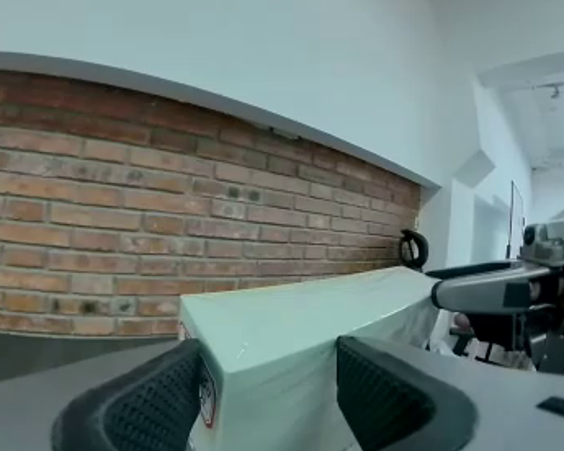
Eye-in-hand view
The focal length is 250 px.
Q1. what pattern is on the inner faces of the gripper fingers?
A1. a dark crisscross texture

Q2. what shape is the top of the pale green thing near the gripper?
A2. rectangular

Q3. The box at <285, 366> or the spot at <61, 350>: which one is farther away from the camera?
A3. spot at <61, 350>

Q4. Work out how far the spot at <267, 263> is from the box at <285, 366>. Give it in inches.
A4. 28.9

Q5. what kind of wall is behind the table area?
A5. it's a reddish-brown brick wall with white wall above it.

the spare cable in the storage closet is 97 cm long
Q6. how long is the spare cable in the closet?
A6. the spare cable is 97 cm long.

